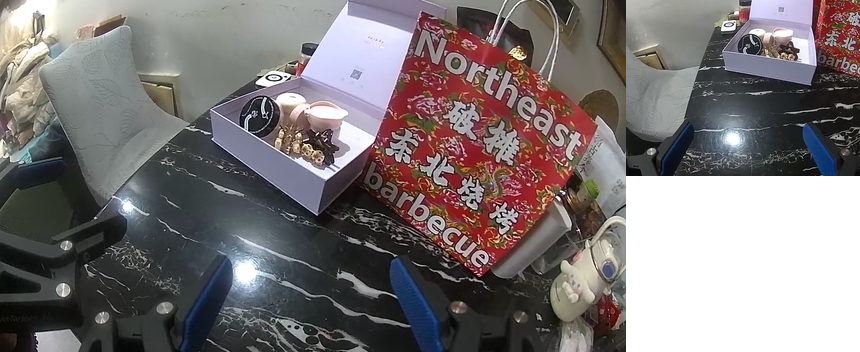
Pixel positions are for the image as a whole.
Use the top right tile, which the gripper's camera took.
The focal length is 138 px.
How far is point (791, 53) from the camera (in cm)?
35.7
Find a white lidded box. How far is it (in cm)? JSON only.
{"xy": [771, 71], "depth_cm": 31.6}
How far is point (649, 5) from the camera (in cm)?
54.1
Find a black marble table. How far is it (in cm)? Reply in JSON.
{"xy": [753, 117], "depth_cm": 26.1}
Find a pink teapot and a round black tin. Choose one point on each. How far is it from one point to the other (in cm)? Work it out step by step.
Pink teapot: at (781, 35), depth ≈ 35.8 cm
Round black tin: at (750, 44), depth ≈ 34.6 cm
Gap in the image plane ≈ 9.2 cm
Depth gap = 35.8 − 34.6 = 1.2 cm
Straight-line distance = √(gap in the image plane² + depth gap²) = √(9.2² + 1.2²) = 9.3 cm
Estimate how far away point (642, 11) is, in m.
0.549
